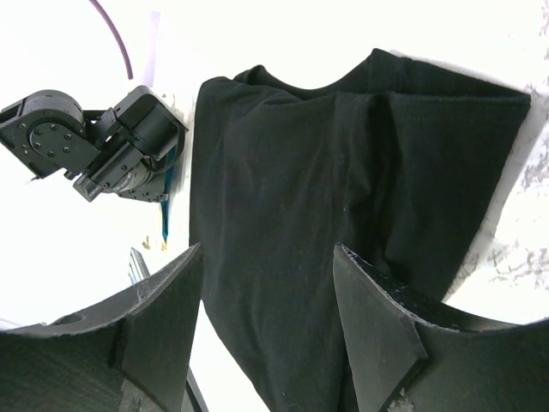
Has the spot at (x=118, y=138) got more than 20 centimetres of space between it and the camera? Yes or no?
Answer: Yes
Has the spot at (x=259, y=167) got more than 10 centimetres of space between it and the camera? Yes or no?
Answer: Yes
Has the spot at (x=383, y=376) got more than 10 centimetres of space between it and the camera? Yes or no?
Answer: No
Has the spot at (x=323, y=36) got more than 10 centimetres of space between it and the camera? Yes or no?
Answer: Yes
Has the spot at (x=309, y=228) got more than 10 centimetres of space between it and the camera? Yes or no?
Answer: Yes
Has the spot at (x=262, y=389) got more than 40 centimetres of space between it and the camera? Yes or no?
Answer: No
